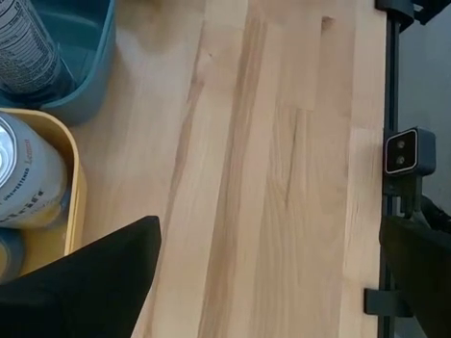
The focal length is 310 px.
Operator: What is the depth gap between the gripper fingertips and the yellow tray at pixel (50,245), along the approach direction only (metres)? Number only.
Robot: 0.131
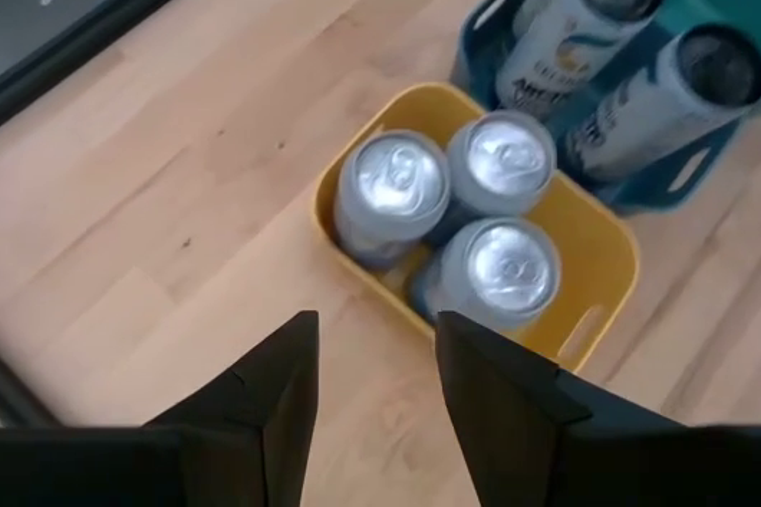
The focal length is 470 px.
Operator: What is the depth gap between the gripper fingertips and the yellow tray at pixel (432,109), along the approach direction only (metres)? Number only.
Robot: 0.259
